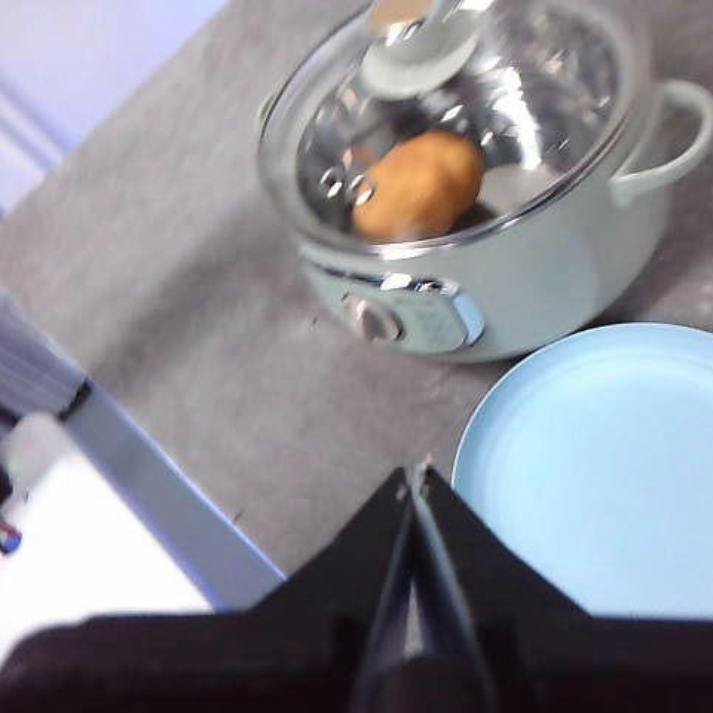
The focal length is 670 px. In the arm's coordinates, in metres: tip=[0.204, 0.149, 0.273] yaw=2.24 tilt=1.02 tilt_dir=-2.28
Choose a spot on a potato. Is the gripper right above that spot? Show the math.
Potato: at (418, 184)
Spot straight below the gripper: (566, 695)
Gap right in the picture ≈ -0.044 m
Gap up in the picture ≈ 0.272 m
Picture right, in the arm's axes = (cos(yaw), sin(yaw)) = (cos(2.24), sin(2.24)) = (-0.620, 0.784)
Picture up, in the arm's axes = (-sin(yaw), cos(yaw)) = (-0.784, -0.620)
Move = gap right · picture right + gap up · picture up = -0.044 · (-0.620, 0.784) + 0.272 · (-0.784, -0.620) = (-0.186, -0.203) m
Target = tip + move = (0.204, 0.149) + (-0.186, -0.203) = (0.018, -0.054) m
Length of the move = √((-0.186)² + (-0.203)²) = 0.275 m
Lined up (within 0.02 m)? 0.275 ≥ 0.02, so no
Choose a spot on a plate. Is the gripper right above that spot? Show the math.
Plate: at (654, 476)
Spot straight below the gripper: (566, 695)
Gap right in the picture ≈ 0.064 m
Gap up in the picture ≈ 0.108 m
Picture right, in the arm's axes = (cos(yaw), sin(yaw)) = (cos(2.24), sin(2.24)) = (-0.620, 0.784)
Picture up, in the arm's axes = (-sin(yaw), cos(yaw)) = (-0.784, -0.620)
Move = gap right · picture right + gap up · picture up = 0.064 · (-0.620, 0.784) + 0.108 · (-0.784, -0.620) = (-0.124, -0.017) m
Target = tip + move = (0.204, 0.149) + (-0.124, -0.017) = (0.080, 0.132) m
Length of the move = √((-0.124)² + (-0.017)²) = 0.125 m
Lined up (within 0.02 m)? 0.125 ≥ 0.02, so no
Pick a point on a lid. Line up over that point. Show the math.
Lid: at (447, 104)
Spot straight below the gripper: (566, 695)
Gap right in the picture ≈ -0.027 m
Gap up in the picture ≈ 0.369 m
Picture right, in the arm's axes = (cos(yaw), sin(yaw)) = (cos(2.24), sin(2.24)) = (-0.620, 0.784)
Picture up, in the arm's axes = (-sin(yaw), cos(yaw)) = (-0.784, -0.620)
Move = gap right · picture right + gap up · picture up = -0.027 · (-0.620, 0.784) + 0.369 · (-0.784, -0.620) = (-0.273, -0.250) m
Target = tip + move = (0.204, 0.149) + (-0.273, -0.250) = (-0.069, -0.101) m
Length of the move = √((-0.273)² + (-0.250)²) = 0.370 m
Already lined up (within 0.02 m)? 0.370 ≥ 0.02, so no
